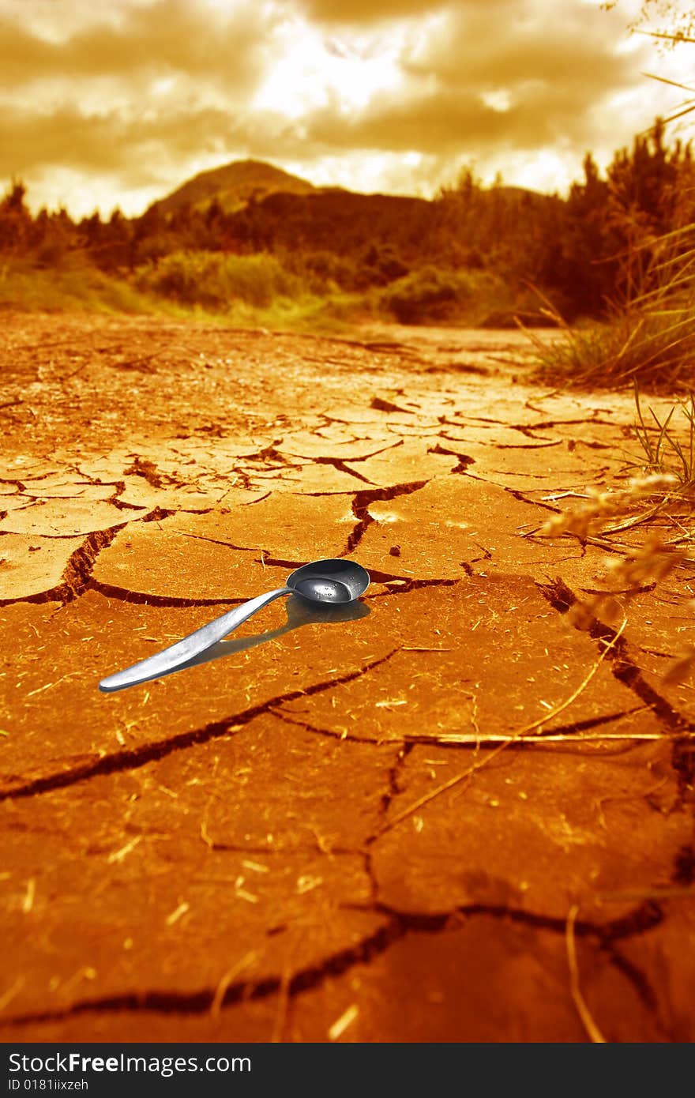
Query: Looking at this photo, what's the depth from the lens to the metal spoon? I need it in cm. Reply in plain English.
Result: Estimated at 50.4 centimeters.
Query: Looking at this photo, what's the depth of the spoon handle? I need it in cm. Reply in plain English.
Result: Estimated at 43.5 centimeters.
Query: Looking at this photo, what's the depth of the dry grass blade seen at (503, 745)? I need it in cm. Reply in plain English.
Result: Estimated at 38.1 centimeters.
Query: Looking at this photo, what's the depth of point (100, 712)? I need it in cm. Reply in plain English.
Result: Estimated at 40.4 centimeters.
